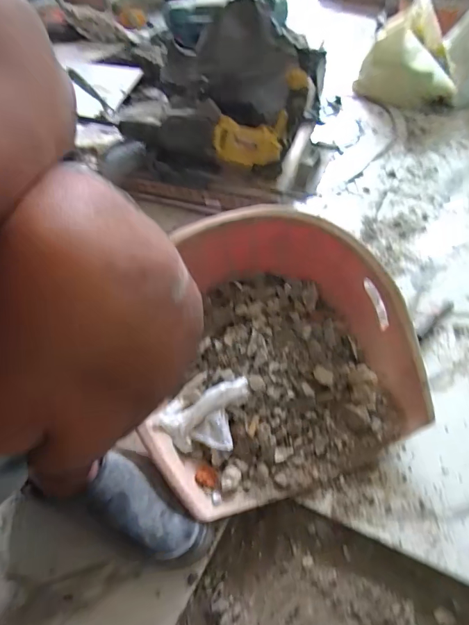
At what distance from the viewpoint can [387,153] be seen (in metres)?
1.16

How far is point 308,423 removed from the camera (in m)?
0.58

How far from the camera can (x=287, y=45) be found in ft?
2.83

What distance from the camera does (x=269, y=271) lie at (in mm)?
696

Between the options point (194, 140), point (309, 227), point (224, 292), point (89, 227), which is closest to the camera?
point (89, 227)

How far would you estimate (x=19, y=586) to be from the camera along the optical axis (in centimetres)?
50.0

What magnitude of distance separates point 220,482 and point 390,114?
137.9 cm

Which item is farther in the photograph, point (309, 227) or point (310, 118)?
point (310, 118)

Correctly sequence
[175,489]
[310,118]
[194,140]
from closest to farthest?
[175,489]
[194,140]
[310,118]

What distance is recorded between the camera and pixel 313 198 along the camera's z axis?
962 millimetres

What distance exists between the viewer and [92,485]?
0.47 m

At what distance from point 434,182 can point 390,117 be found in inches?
17.93

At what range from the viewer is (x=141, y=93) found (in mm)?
1458

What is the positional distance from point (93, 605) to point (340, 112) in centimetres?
145.2

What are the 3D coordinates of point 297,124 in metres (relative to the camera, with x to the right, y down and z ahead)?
(0.146, -0.423, 0.899)

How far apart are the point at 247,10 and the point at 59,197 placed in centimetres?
98.5

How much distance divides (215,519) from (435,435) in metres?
0.35

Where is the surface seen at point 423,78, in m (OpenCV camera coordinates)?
(0.635, -0.781, 1.279)

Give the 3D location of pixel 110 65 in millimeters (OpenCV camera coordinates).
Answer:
(-431, -878, 1511)

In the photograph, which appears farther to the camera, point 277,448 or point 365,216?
point 365,216

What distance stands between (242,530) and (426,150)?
45.33 inches

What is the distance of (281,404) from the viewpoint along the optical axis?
578 millimetres

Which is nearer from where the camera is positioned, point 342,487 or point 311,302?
point 342,487
